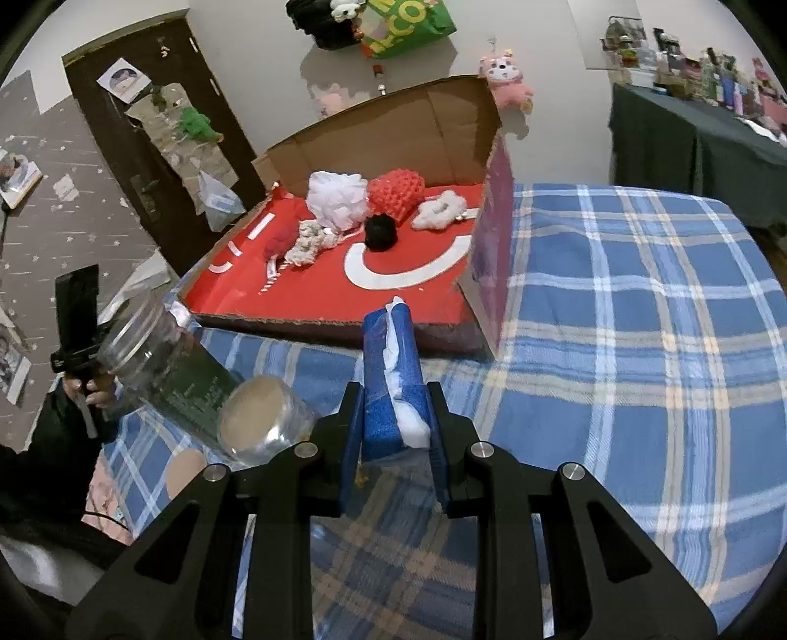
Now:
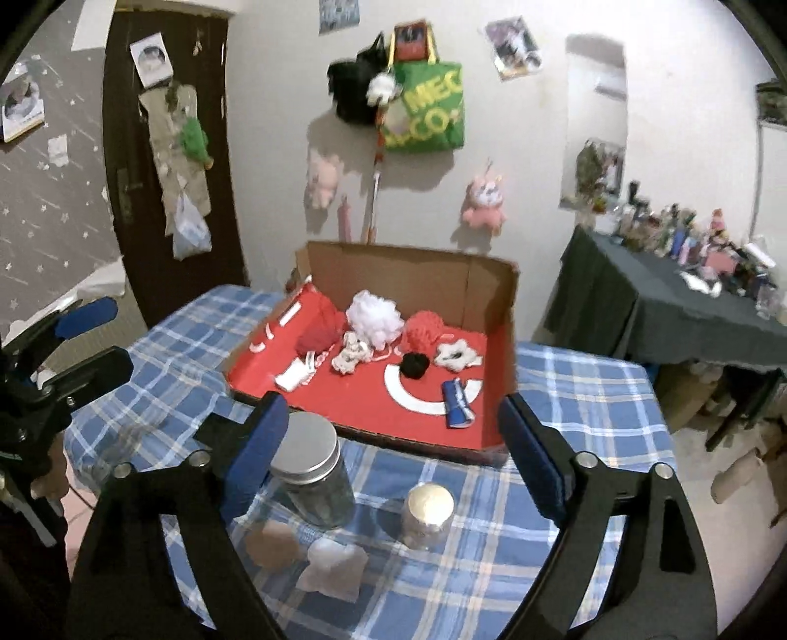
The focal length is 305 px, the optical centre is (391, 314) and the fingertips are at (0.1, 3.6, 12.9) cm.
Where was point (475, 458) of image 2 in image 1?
[439, 346]
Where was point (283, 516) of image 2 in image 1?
[199, 443]
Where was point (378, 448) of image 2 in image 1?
[304, 345]
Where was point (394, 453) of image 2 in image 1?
[323, 349]
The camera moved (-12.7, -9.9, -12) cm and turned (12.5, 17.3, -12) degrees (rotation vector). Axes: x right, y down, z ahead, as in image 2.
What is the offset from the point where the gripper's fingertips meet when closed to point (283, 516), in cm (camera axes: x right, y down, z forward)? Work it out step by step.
Same point in image 1: (199, 443)
Lens distortion: too large to triangulate
Depth by eye ~ 24.4 cm
Right of the camera ~ -10.9 cm
Down from the camera ~ 20.5 cm
Offset = (right, down, depth) - fingertips = (-10.9, 20.5, 24.4) - (0.1, 3.6, 12.9) = (-11.0, 16.9, 11.5) cm
Between the fingers? no
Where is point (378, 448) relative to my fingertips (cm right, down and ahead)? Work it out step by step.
Same point in image 1: (304, 345)
Lens distortion: small
Without the rotation = (304, 345) rotated by (-12.5, -17.3, 12) degrees = (171, 391)
Disparity in x = 171 - 378 = -207 px
Pixels from centre = 171 - 391 = -220 px
Depth = (focal length * move right - pixels from centre * move ahead) / disparity = (305 * (-12.7) - (-220) * (-12)) / (-207) = (-3873.5 - 2640) / (-207) = -6513.5 / (-207) = 31.5 cm
Right of the camera ~ -1.4 cm
Down from the camera ~ 14.9 cm
Offset = (right, down, depth) - fingertips = (-1.4, 14.9, 31.5) - (0.1, 3.6, 12.9) = (-1.5, 11.3, 18.6) cm
Between the fingers? no
